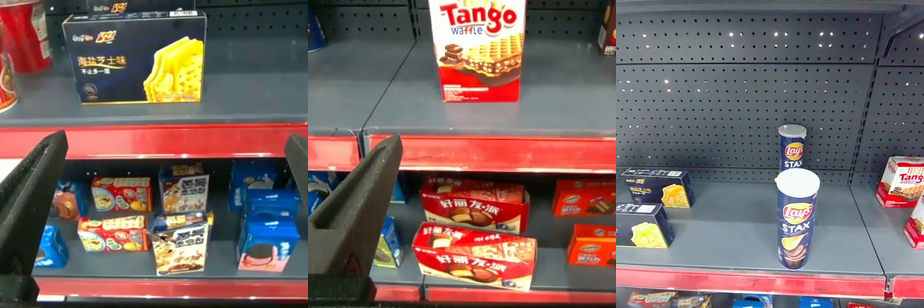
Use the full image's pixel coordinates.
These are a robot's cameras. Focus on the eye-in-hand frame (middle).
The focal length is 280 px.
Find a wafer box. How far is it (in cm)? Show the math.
Position in the image: (479, 50)
Edge pixels: (435, 51), (523, 51)
Apparent size = 523 - 435 = 88 px
Real size ≈ 9.1 cm
Depth = focal length * real size / apparent size = 280 * 9.1 / 88 = 29.0 cm
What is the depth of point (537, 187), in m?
0.66
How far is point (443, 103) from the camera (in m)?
0.32
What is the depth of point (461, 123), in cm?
29.1
